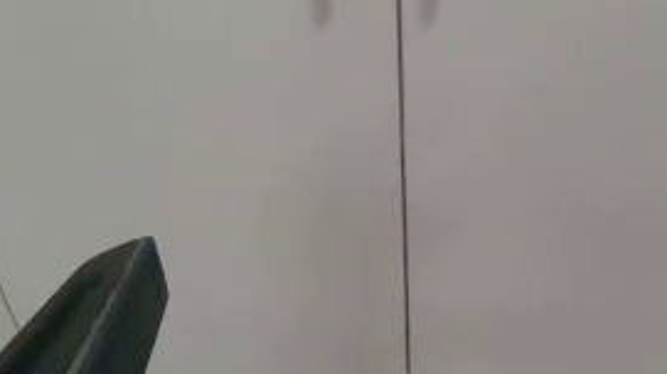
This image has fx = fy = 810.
(1) Can you tell if pixel column 131, row 131 is more than 40 cm away from the camera?
Solution: yes
(2) depth of the cabinet doors at column 609, row 89
Solution: approximately 67.2 cm
(3) Tell me how far it is between the cabinet doors at column 609, row 89 and pixel column 92, row 175.
Solution: approximately 46.2 cm
(4) Need the camera-distance difference: pixel column 338, row 262 minus pixel column 518, row 15.
Solution: approximately 14.5 cm
(5) Is pixel column 515, row 318 less than 60 cm out from the lens?
Solution: no
(6) How much distance separates the camera from pixel column 18, row 217?
Solution: approximately 79.2 cm
(7) Could you estimate how far pixel column 92, row 175 is from the camera?
Solution: approximately 75.9 cm
(8) How far into the scene is pixel column 436, row 333, counting from the camera?
Solution: approximately 83.5 cm
